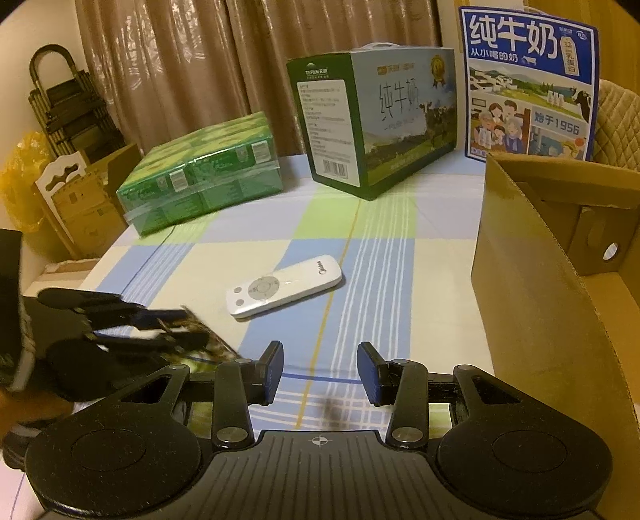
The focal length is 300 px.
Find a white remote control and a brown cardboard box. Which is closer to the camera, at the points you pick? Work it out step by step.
White remote control: pixel (294, 282), depth ≈ 28.6 cm
Brown cardboard box: pixel (561, 313), depth ≈ 9.9 cm
Compare the depths: 9.9 < 28.6
Closer: brown cardboard box
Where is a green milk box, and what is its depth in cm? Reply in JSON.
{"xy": [376, 107], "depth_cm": 32.4}
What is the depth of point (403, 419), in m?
0.06
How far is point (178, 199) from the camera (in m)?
0.42
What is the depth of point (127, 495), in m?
0.03
